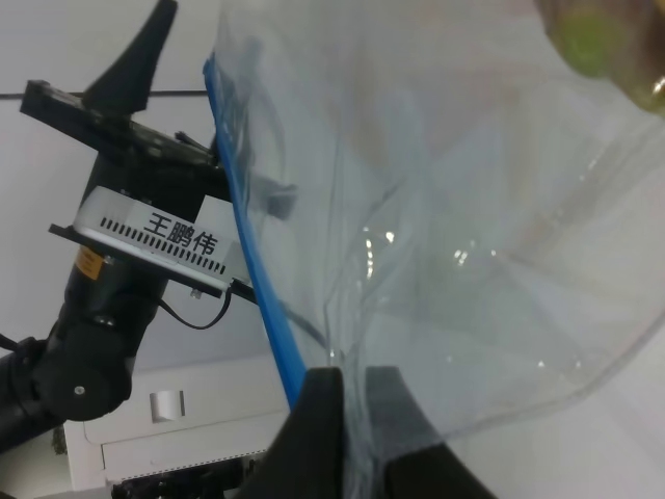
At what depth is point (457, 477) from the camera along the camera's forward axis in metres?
0.064
